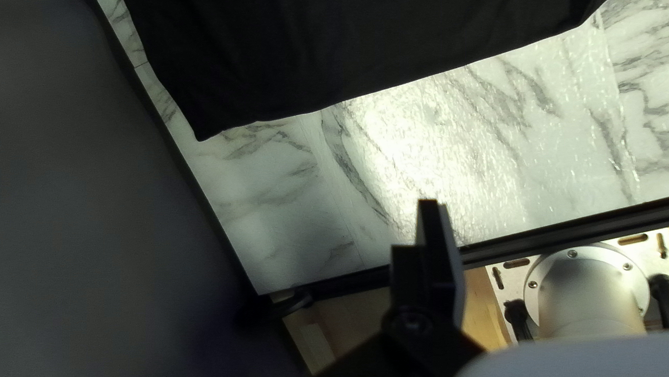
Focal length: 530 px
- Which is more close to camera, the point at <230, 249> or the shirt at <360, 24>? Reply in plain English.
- In the comparison between the point at <230, 249> and the shirt at <360, 24>, the closer to the camera is the shirt at <360, 24>.
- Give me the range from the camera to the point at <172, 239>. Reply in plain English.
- The point at <172, 239> appears at a camera distance of 63.0 cm.
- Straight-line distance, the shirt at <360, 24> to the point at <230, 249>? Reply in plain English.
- The distance of the shirt at <360, 24> from the point at <230, 249> is about 32.6 cm.
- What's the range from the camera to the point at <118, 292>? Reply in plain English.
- The point at <118, 292> sits 54.6 cm from the camera.
